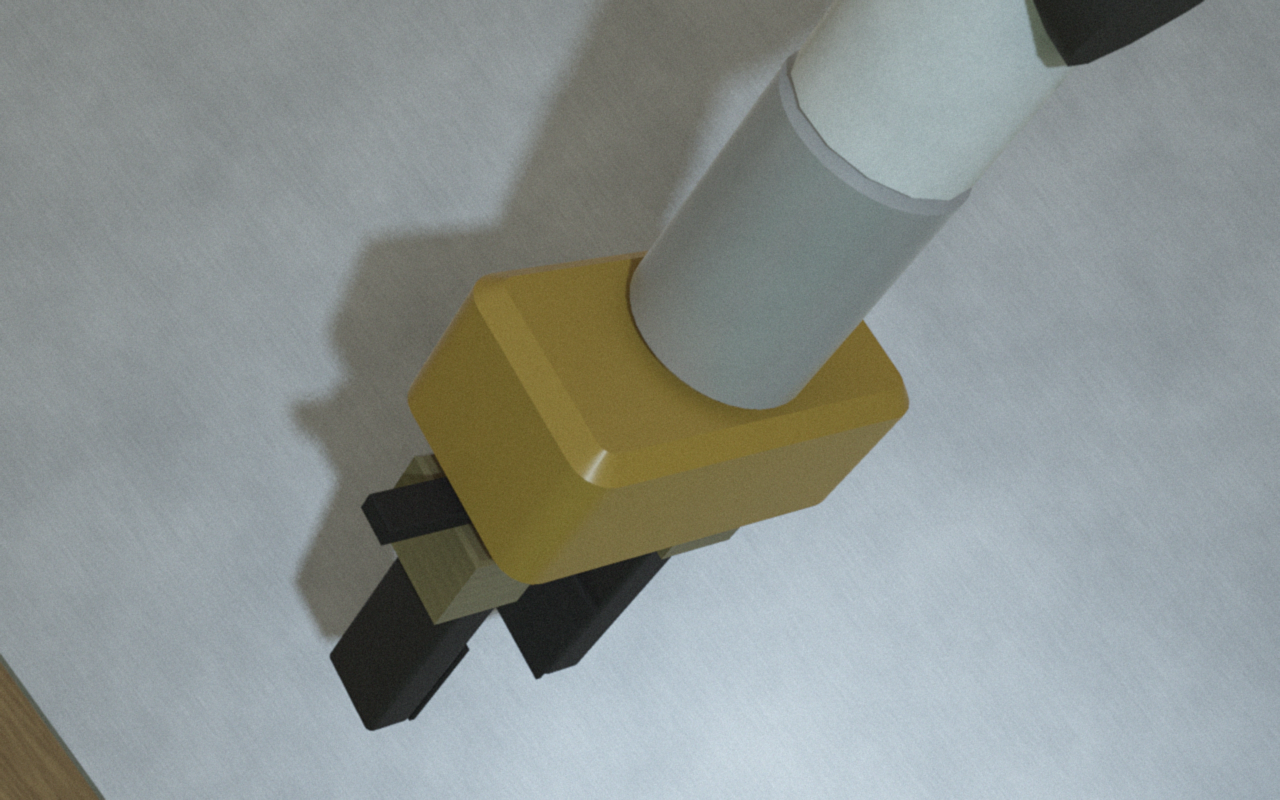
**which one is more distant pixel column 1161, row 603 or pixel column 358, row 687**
Pixel column 1161, row 603

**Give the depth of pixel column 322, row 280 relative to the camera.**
~0.617 m

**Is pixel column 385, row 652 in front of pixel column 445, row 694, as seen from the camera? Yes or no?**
Yes

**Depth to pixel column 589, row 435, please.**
~0.368 m

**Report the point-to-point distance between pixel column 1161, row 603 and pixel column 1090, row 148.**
~0.154 m

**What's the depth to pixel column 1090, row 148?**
~0.638 m

